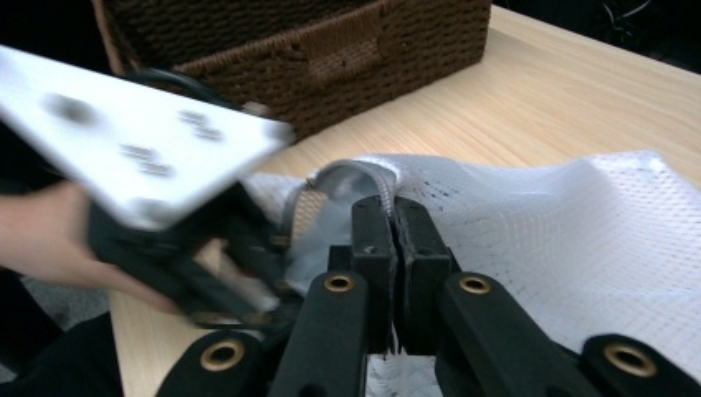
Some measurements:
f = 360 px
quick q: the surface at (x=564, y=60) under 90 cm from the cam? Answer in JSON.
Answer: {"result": true}
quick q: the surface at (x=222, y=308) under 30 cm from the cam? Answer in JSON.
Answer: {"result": true}
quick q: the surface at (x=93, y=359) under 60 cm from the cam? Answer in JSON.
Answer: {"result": true}
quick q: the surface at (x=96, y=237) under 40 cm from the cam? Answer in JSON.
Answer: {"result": true}
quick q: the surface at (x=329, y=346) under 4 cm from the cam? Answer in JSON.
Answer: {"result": false}
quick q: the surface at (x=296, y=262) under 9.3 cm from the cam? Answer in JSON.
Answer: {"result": false}
